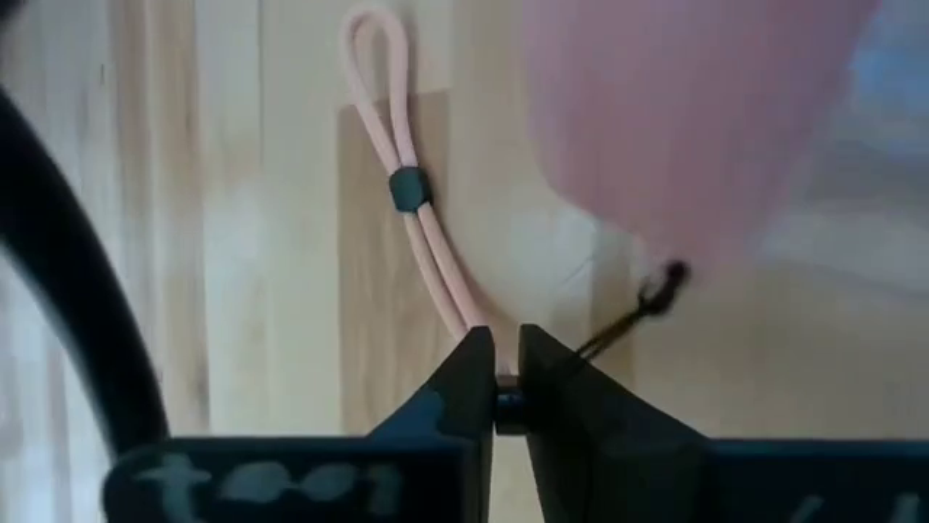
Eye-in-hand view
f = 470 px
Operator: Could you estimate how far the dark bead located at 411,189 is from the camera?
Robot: 0.14 meters.
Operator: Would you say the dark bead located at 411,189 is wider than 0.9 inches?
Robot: No.
